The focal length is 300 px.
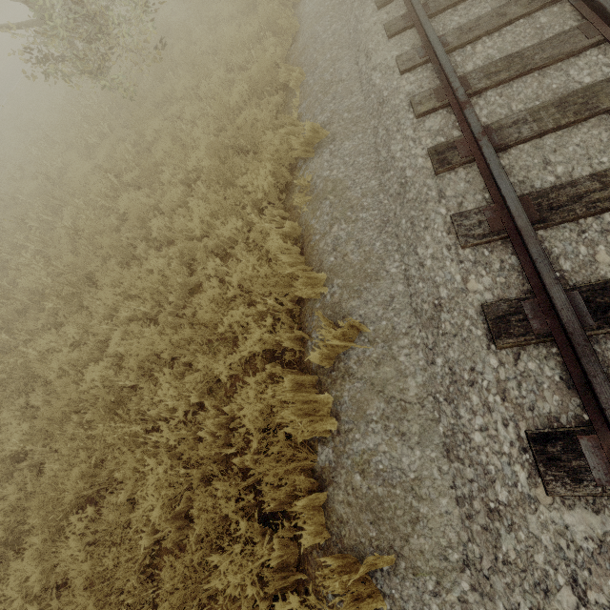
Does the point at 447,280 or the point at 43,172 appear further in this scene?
the point at 43,172

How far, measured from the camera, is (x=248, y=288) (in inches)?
174

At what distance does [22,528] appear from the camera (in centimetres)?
415

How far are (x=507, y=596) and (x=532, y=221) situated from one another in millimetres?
2891

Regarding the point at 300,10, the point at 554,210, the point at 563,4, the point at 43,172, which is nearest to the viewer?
the point at 554,210

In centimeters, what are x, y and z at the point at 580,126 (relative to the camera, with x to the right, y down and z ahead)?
(274, -177, 303)

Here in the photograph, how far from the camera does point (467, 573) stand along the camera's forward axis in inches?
86.4

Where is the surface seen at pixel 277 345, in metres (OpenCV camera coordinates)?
(-0.37, 0.55, 4.11)

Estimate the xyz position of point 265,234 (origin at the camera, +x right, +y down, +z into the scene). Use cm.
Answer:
(-63, -111, 484)

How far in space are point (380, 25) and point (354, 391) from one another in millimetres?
6007

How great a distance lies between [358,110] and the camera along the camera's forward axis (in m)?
4.73

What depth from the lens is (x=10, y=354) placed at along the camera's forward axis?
572 cm

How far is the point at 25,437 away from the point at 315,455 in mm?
5088

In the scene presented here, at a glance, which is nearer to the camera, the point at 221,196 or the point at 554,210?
the point at 554,210

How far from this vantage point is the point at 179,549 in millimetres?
3674

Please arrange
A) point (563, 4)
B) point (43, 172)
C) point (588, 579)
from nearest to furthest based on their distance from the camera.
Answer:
point (588, 579), point (563, 4), point (43, 172)

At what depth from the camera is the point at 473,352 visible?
2.62m

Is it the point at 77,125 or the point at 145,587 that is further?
the point at 77,125

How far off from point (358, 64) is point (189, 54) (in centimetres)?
634

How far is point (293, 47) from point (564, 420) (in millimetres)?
8481

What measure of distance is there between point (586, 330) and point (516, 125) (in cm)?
232

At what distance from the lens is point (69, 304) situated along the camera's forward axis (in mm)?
6223

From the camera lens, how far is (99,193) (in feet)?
22.9
